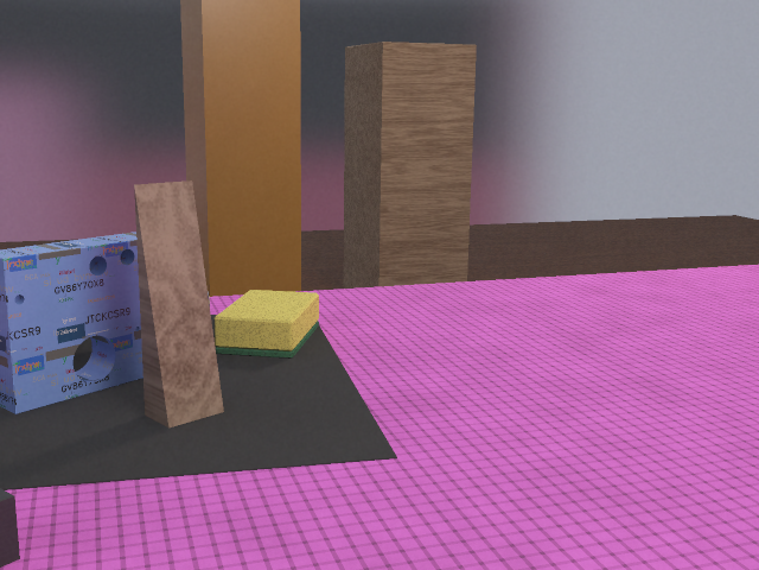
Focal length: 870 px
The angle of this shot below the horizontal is 13°.
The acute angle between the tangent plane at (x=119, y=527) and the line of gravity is 90°.
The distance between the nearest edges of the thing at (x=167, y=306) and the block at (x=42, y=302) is 0.070 m.
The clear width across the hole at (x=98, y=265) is 0.015 m.
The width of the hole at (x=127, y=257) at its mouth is 0.013 m.
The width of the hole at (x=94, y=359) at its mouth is 0.037 m.
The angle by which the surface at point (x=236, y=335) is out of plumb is 0°.
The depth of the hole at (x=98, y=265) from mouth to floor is 0.016 m.
